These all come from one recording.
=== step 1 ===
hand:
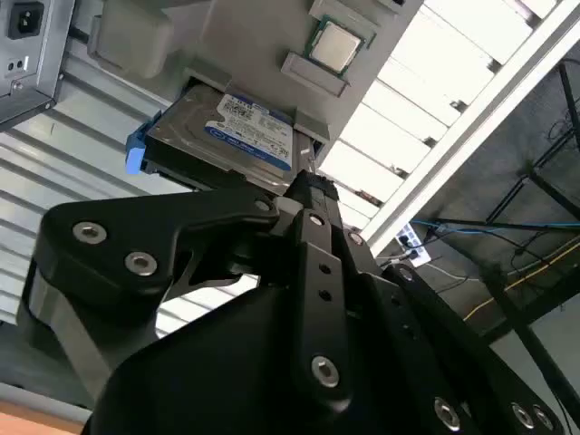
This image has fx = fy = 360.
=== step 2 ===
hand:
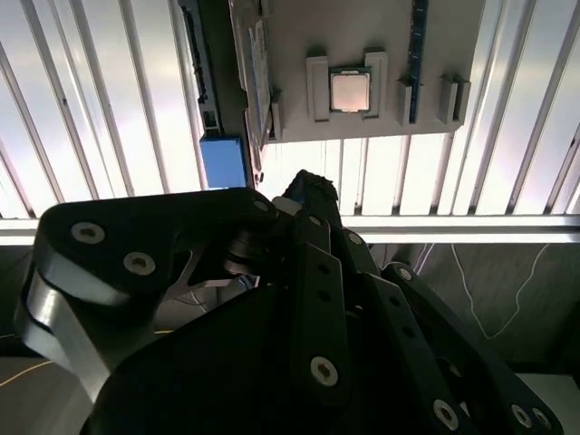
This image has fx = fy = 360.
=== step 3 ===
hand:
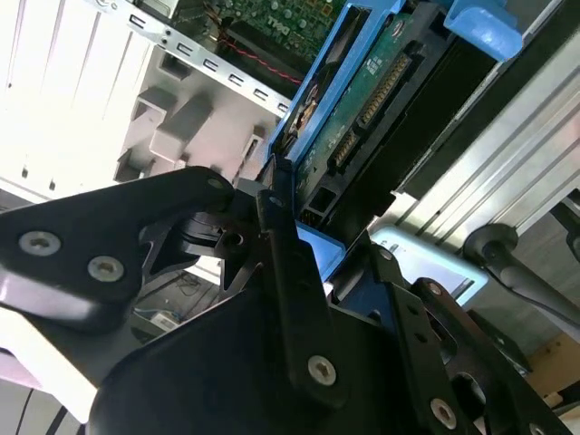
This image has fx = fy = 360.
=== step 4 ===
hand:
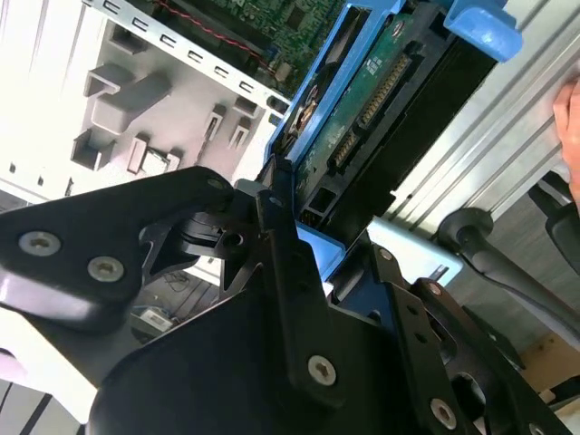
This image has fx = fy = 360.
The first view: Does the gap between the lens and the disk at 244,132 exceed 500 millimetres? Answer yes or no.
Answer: no
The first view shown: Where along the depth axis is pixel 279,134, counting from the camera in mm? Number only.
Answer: 269
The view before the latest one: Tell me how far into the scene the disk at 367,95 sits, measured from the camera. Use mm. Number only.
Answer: 116
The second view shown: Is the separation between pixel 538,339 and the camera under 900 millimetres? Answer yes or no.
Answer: no
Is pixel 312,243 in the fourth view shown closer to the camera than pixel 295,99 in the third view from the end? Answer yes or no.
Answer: yes
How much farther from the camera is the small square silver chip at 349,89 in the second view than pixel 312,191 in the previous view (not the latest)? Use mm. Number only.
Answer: 175
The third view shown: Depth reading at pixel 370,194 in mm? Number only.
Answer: 124
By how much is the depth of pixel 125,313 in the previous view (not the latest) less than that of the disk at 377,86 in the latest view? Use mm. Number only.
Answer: 47
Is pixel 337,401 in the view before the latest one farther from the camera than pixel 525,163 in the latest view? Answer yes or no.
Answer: no
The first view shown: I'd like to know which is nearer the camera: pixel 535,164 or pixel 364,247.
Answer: pixel 364,247
